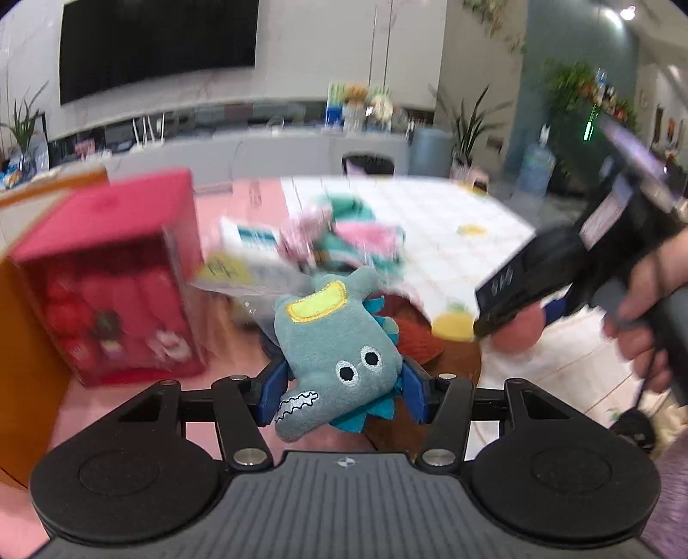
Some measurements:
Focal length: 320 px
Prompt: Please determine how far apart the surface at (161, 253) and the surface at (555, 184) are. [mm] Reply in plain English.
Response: As the crow flies, the surface at (161, 253) to the surface at (555, 184) is 2997 millimetres.

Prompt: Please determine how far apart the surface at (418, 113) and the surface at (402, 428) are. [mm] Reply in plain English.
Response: As the crow flies, the surface at (418, 113) to the surface at (402, 428) is 2159 millimetres.

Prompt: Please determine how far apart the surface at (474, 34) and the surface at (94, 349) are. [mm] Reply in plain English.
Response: As the crow flies, the surface at (474, 34) to the surface at (94, 349) is 2534 millimetres.

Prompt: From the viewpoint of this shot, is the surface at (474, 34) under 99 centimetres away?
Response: no

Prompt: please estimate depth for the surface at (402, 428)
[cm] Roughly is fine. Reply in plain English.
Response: Along the camera's viewing axis, the surface at (402, 428) is 20 centimetres out.

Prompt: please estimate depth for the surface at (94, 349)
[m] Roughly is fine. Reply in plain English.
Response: The range from the camera to the surface at (94, 349) is 0.17 metres.

